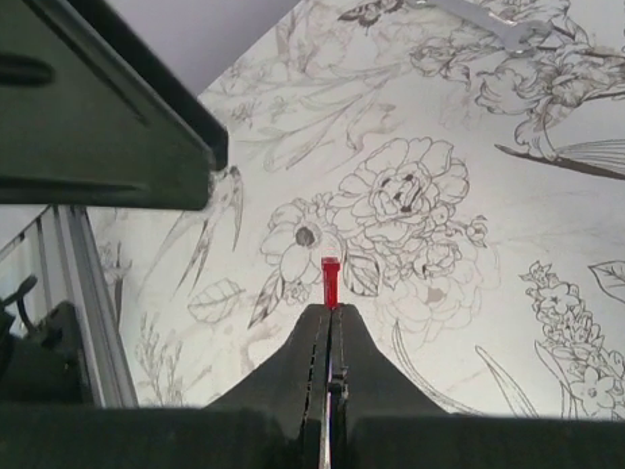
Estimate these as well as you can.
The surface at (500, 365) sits 282 millimetres from the camera.
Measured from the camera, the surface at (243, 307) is 415 millimetres away.
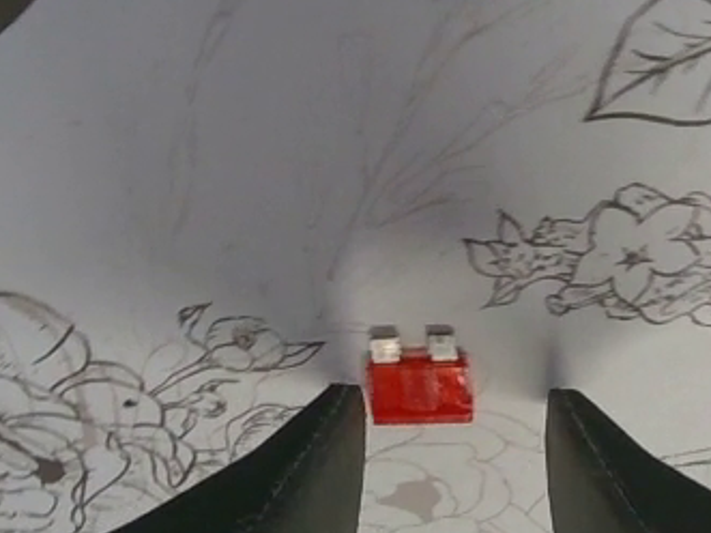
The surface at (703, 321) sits 137 millimetres from the camera.
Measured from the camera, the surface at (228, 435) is 170 millimetres away.
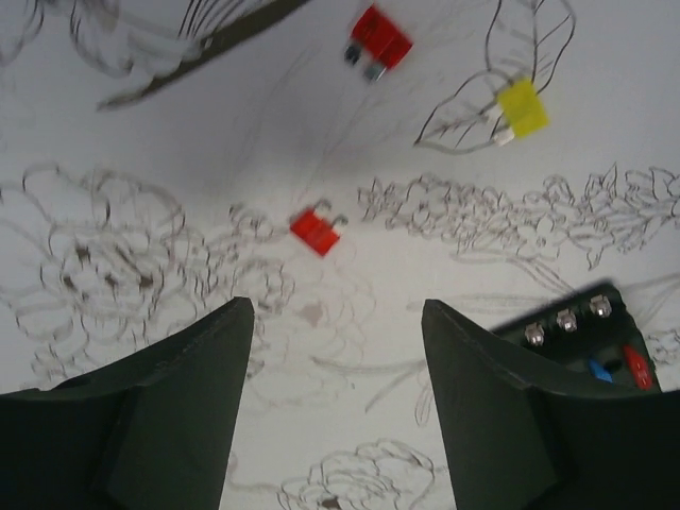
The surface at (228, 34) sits 140 millimetres from the camera.
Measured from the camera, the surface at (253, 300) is 193 millimetres away.
